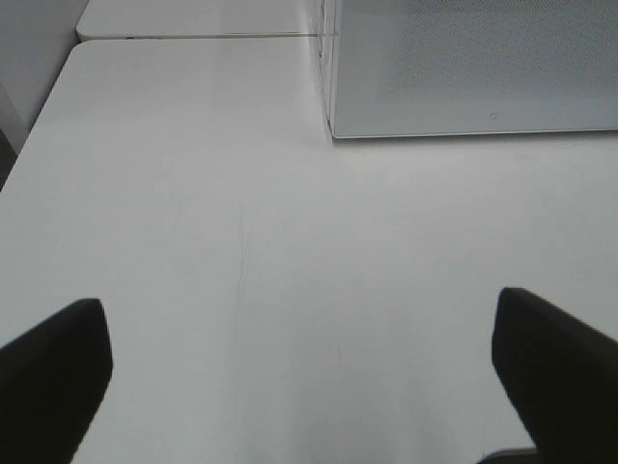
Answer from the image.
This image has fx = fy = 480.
**Depth of the spot at pixel column 94, row 327 from the viewer in cm? Number only.**
11.3

**Find the distance between the spot at pixel column 171, row 172 and the spot at pixel column 57, row 213. I need it in cm. Number only.**
12.1

**Is the spot at pixel column 42, row 382 set back farther from the camera than the spot at pixel column 532, row 15?**
no

